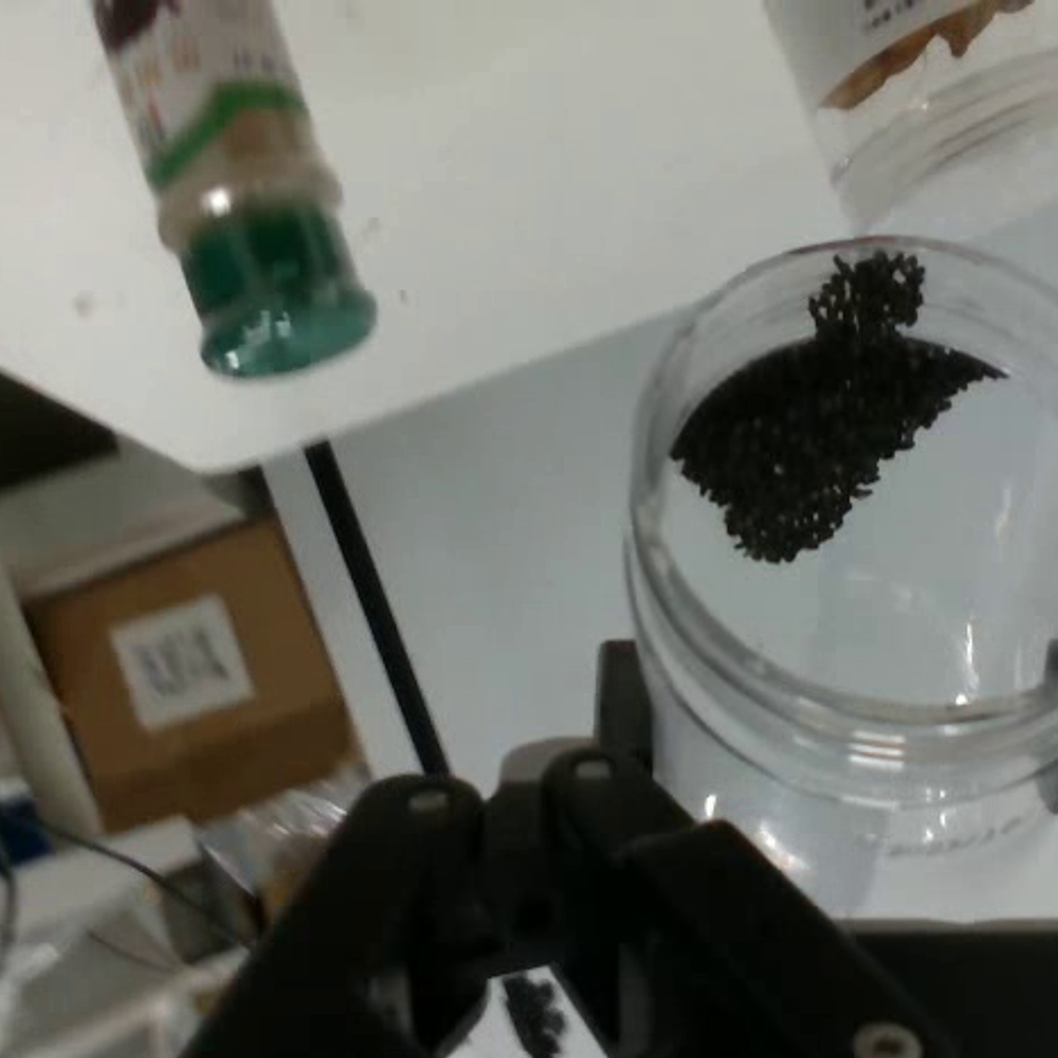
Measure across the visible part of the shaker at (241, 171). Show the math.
Actual size ≈ 3.4 cm
Edge pixels: (155, 198), (317, 148)
Size in the image = √((317 − 155)² + (198 − 148)²) = 170 px
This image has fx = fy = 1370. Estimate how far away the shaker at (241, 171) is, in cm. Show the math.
Distance = focal length × actual size / size in the image = 1370 × 3.4 / 170 = 27.4 cm
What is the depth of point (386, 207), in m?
0.490
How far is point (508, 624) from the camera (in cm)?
106.2
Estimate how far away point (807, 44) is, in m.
0.294
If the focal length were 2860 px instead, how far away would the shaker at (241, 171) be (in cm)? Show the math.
Distance = focal length × actual size / size in the image = 2860 × 3.4 / 170 = 57.2 cm
